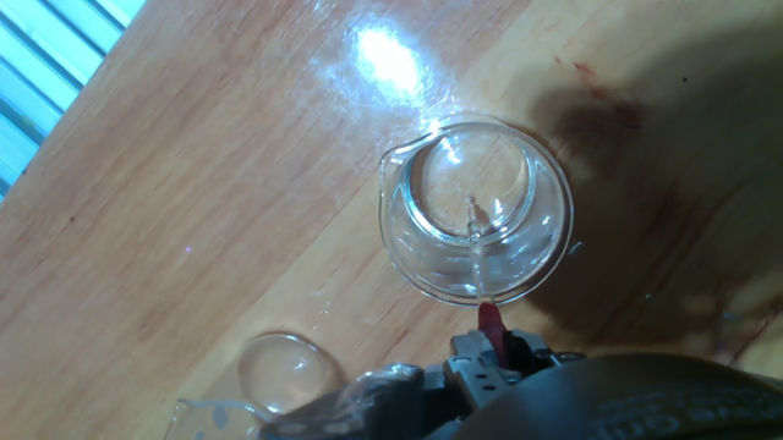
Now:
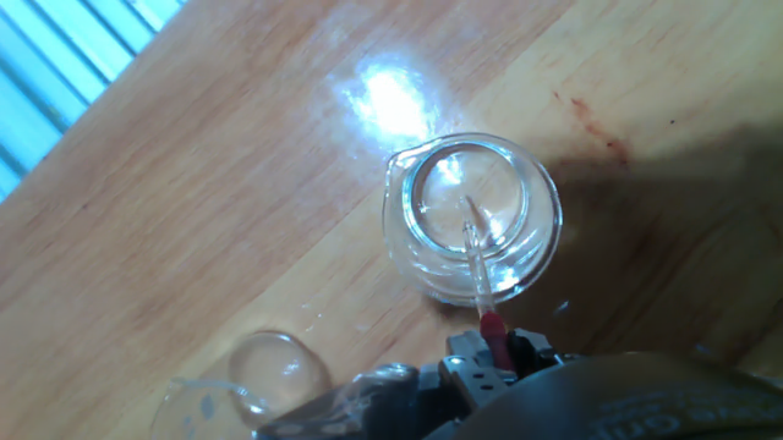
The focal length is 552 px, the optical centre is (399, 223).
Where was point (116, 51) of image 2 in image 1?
[85, 53]
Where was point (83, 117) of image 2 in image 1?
[58, 126]
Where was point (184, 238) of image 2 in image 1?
[178, 244]
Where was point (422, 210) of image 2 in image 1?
[423, 196]
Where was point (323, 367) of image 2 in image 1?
[335, 363]
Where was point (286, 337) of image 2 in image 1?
[294, 337]
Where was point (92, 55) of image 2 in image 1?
[60, 59]
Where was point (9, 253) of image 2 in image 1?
[1, 273]
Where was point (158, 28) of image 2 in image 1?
[126, 24]
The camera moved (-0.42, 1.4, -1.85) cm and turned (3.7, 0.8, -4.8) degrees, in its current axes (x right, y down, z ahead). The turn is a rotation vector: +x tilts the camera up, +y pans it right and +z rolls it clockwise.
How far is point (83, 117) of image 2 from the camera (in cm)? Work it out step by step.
Match in image 1: (58, 126)
Lens distortion: small
Without the rotation = (58, 126) rotated by (-3.7, -0.8, 4.8) degrees = (59, 133)
Parallax in x = 59 - 83 = -24 px
Pixels from centre = 59 - 399 = -340 px
Depth = (focal length * move right - pixels from centre * move ahead) / parallax = (552 * (-0.42) - (-340) * (-1.85)) / (-24) = (-231.84 - 629) / (-24) = -860.84 / (-24) = 35.9 cm
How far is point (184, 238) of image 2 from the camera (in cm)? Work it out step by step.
Match in image 1: (178, 244)
Lens distortion: small
Without the rotation = (178, 244) rotated by (-3.7, -0.8, 4.8) degrees = (166, 261)
Parallax in y = 261 - 238 = 23 px
Pixels from centre = 261 - 223 = 38 px
Depth = (focal length * move down - pixels from centre * move ahead) / parallax = (552 * 1.4 - 38 * (-1.85)) / 23 = (772.8 - (-70.3)) / 23 = 843.1 / 23 = 36.7 cm
